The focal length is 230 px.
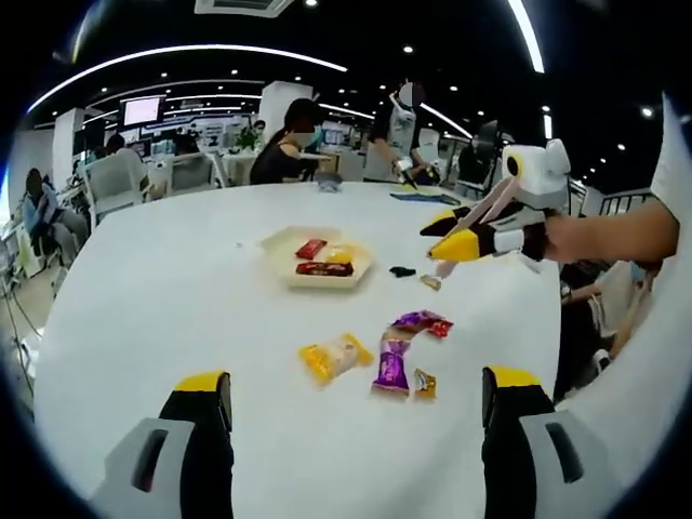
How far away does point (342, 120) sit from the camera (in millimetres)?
4833

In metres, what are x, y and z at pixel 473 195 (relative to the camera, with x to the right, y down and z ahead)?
(1.174, -0.684, 1.937)

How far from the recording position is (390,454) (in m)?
0.15

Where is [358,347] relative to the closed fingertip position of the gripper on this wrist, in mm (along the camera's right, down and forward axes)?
(10, 46, 132)

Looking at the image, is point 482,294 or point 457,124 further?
point 457,124

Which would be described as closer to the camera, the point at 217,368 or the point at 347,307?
the point at 217,368

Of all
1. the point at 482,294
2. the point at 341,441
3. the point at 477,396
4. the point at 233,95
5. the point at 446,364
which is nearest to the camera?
the point at 341,441

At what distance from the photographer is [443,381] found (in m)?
0.23

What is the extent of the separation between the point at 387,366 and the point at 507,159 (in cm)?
26.6

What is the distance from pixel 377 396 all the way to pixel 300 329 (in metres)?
0.13

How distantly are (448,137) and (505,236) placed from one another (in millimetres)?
6146

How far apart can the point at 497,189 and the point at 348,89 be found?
19.590ft

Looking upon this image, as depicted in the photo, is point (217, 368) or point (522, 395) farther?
point (217, 368)

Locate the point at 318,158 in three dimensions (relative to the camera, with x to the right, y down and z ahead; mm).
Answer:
(-529, -1668, 3276)

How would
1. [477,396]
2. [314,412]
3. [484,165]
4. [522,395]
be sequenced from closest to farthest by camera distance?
[522,395], [314,412], [477,396], [484,165]

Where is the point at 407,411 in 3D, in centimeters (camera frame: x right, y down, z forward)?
(5.6, 14.9, 19.6)

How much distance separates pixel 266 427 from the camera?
15.9 centimetres

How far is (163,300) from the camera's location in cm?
25.9

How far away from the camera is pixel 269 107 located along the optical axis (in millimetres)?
4196

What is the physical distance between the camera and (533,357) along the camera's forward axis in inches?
10.53

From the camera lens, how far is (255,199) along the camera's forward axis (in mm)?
739

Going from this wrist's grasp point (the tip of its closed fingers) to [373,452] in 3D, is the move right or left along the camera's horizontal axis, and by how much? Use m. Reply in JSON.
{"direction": "right", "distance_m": 0.022}

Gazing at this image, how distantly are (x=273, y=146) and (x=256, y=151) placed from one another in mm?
1998

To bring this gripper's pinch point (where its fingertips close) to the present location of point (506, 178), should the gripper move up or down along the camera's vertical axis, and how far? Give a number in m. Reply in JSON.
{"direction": "up", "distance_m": 0.147}

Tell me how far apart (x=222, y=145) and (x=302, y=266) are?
20.474 feet

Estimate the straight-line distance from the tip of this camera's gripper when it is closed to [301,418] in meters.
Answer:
0.12

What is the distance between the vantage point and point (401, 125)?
50.27 inches
